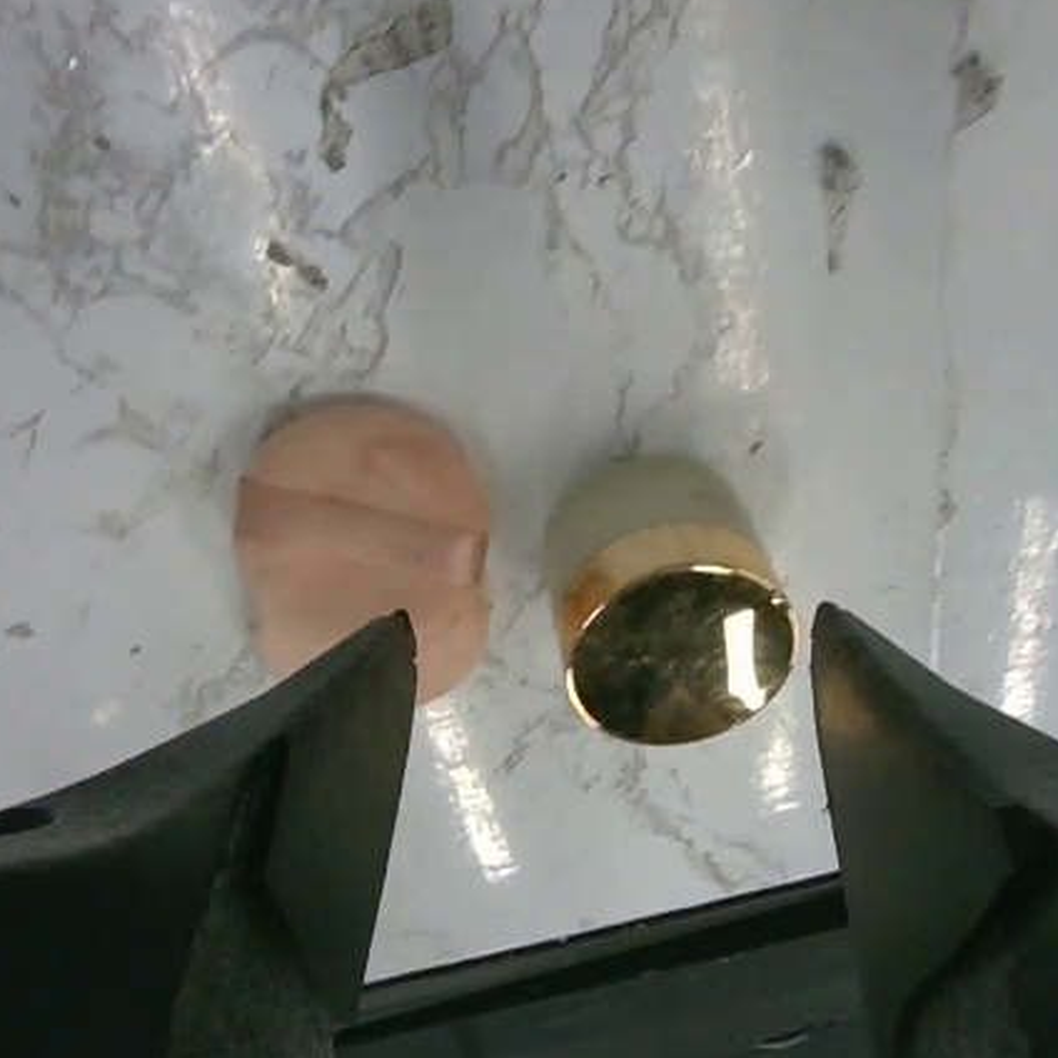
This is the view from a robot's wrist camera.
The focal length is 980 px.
width of the gold-lidded cream jar: 51 mm.
the gold-lidded cream jar z distance from camera: 220 mm.
